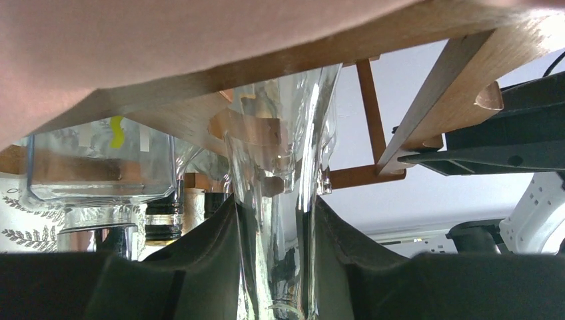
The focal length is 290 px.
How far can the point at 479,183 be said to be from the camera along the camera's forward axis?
81.4 centimetres

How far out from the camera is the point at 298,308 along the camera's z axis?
0.123m

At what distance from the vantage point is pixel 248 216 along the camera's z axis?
11.9 centimetres

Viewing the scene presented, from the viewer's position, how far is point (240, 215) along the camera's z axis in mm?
118

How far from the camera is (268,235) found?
117mm

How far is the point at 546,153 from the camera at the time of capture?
0.702ft

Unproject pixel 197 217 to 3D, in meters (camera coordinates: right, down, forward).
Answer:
(-0.102, 0.065, 0.338)

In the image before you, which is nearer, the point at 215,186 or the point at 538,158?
the point at 538,158

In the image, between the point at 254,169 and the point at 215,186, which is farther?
the point at 215,186

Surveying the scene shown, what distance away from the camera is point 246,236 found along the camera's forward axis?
0.121m

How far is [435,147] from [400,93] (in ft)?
1.596

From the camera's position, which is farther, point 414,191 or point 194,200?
point 414,191

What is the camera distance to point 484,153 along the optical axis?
0.755 feet

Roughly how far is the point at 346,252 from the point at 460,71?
0.078 m

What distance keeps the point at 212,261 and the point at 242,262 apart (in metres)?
0.056

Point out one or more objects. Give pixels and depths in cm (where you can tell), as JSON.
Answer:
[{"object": "wine rack", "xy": [433, 107], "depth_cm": 14.0}, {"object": "clear wine bottle", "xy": [280, 153]}, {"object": "blurred pink cloth", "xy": [166, 40]}]

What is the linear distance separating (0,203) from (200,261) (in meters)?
0.163

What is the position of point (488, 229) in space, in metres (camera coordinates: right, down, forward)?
(0.357, 0.116, 0.493)
